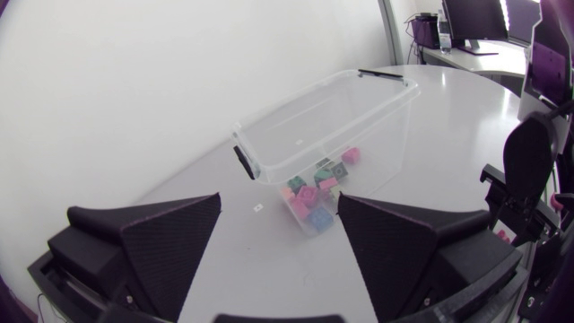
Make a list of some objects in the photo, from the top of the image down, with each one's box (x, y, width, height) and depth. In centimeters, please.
- clear plastic storage box: [232, 70, 187, 165]; 21.5 cm
- pink toy block: [342, 147, 19, 17]; 28.3 cm
- green toy block: [316, 158, 19, 11]; 23.5 cm
- green toy block: [330, 162, 18, 18]; 27.0 cm
- green toy block: [314, 169, 20, 17]; 25.3 cm
- green toy block: [287, 176, 20, 19]; 24.0 cm
- pink toy block: [319, 178, 19, 12]; 26.5 cm
- pink toy block: [297, 186, 21, 21]; 25.8 cm
- pink toy block: [281, 187, 14, 14]; 23.9 cm
- pink toy block: [291, 199, 19, 21]; 26.2 cm
- blue toy block: [308, 206, 26, 27]; 30.0 cm

